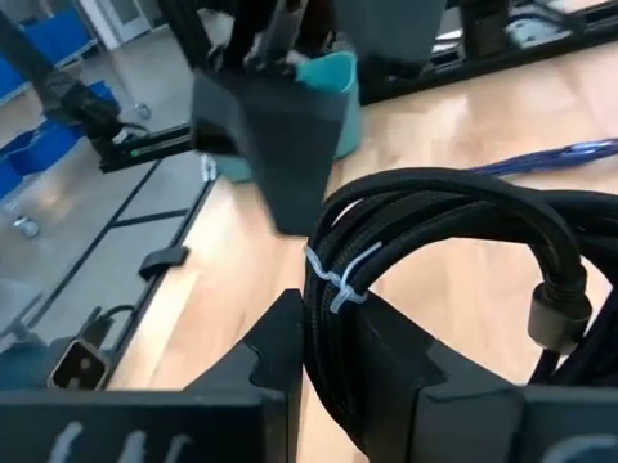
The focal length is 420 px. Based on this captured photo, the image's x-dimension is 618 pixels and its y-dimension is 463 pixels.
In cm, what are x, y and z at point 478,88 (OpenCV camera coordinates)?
(19.3, -16.4, 49.3)

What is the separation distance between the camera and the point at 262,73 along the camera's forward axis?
13.8cm

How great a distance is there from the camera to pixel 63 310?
181.9cm

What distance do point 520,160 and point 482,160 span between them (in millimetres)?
37

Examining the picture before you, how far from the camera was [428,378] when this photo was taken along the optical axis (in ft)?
0.204

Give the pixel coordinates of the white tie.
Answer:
(330,278)

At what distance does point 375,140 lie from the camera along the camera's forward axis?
18.93 inches

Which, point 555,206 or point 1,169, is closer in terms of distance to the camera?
point 555,206

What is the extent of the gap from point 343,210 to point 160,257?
378 millimetres

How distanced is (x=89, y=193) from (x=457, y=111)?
287.9 centimetres

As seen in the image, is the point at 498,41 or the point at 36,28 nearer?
the point at 498,41

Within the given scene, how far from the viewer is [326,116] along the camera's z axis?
0.128 m

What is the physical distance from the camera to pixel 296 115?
0.124 meters

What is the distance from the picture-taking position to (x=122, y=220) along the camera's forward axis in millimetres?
2307

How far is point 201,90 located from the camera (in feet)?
0.487

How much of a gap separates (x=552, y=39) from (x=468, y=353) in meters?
0.401

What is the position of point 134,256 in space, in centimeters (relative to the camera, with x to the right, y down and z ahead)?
(-85.4, 12.3, 197.6)

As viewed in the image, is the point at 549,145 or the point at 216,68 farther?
the point at 549,145
